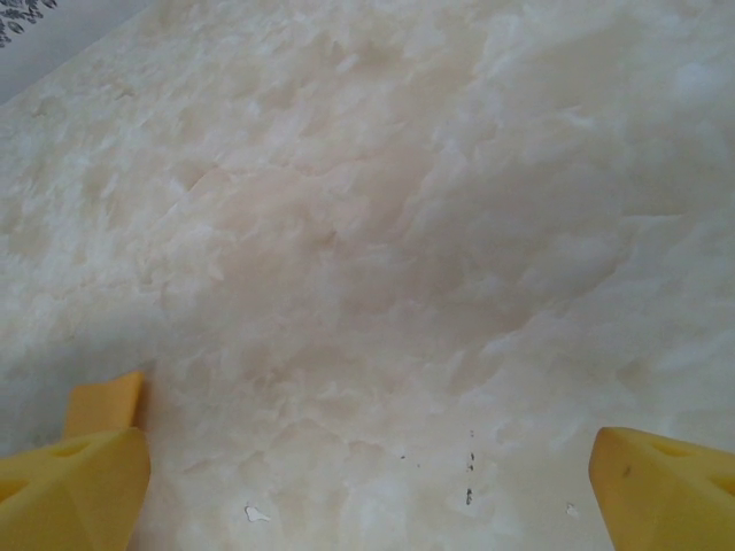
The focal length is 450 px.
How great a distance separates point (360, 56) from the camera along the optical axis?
0.304 meters

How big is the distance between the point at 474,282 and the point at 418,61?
15.2 centimetres

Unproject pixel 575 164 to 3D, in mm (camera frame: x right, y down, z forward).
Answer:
(100, -56, 215)

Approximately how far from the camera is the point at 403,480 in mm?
205

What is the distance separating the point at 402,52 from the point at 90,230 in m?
0.298

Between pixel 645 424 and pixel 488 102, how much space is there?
0.176 metres

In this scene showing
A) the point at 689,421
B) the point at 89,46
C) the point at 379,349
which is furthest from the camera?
the point at 89,46

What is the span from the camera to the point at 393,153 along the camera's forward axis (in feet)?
0.873

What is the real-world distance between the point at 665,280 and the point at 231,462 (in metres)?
0.231

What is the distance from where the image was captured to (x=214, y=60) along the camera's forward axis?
38.2 centimetres

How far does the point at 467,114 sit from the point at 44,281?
381 mm

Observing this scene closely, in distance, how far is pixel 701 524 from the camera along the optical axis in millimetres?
65

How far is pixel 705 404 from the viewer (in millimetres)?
165

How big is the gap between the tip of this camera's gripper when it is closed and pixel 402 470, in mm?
125

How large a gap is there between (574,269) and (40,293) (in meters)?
0.424

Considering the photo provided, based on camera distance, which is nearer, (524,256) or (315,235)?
(524,256)

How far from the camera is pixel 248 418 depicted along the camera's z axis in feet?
0.830

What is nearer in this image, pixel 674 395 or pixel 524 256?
pixel 674 395

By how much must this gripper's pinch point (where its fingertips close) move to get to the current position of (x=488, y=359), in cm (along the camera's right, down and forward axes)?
(5.4, 0.1, 11.2)

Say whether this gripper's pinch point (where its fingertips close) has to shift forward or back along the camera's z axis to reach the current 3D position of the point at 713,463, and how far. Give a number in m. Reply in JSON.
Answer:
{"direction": "back", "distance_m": 0.020}

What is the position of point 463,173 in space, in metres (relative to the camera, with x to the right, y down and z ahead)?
(0.051, -0.057, 0.241)

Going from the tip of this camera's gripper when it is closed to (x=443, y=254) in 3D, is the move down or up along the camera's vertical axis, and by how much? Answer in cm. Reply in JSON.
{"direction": "up", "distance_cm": 4.9}

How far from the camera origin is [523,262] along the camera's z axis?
212 mm

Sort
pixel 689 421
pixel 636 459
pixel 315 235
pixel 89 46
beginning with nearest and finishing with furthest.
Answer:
pixel 636 459, pixel 689 421, pixel 315 235, pixel 89 46

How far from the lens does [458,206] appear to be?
0.236 metres

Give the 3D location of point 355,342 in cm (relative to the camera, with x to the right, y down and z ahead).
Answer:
(-0.6, 3.3, 23.8)

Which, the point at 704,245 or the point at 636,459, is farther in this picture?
the point at 704,245
